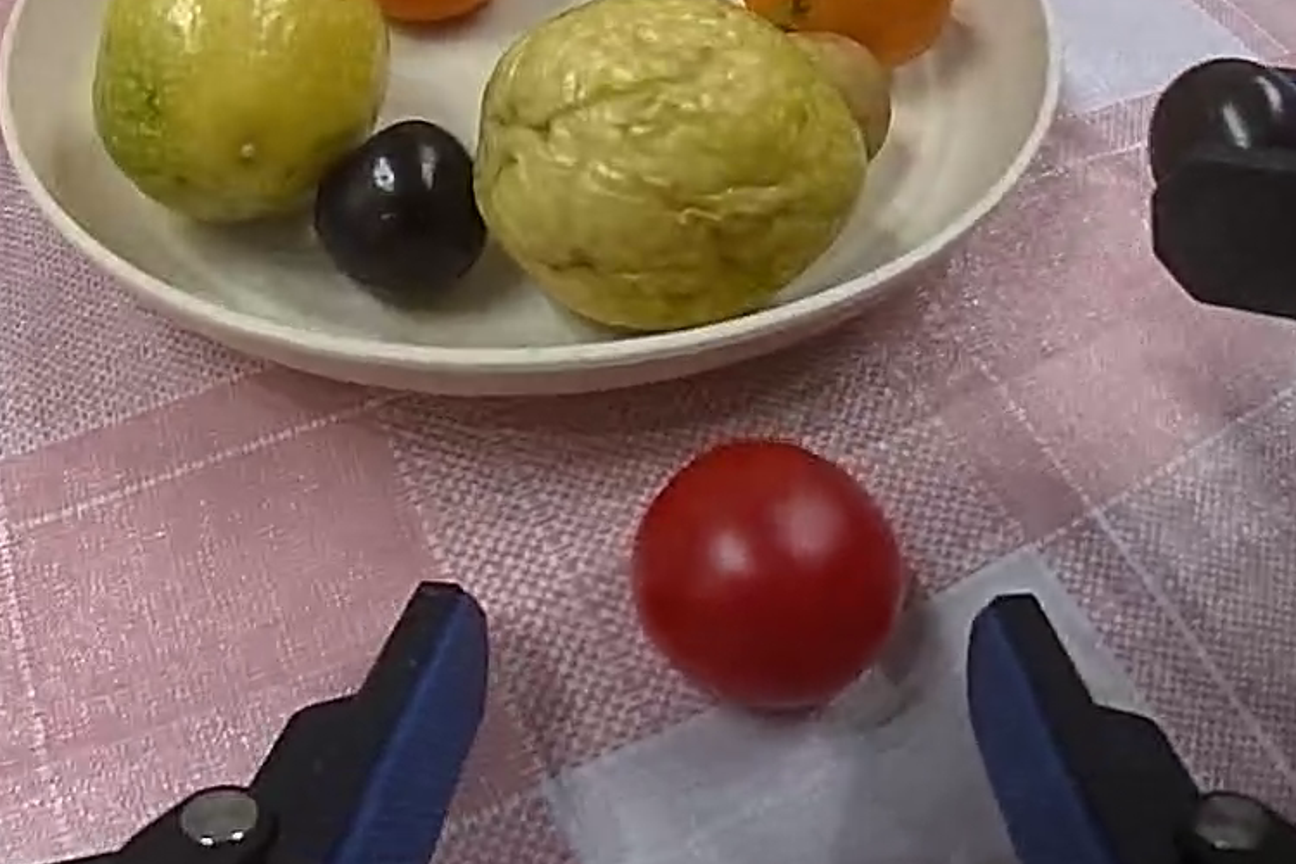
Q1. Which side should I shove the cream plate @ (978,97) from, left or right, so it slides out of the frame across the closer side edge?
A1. left

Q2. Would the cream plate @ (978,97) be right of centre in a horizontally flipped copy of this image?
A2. no

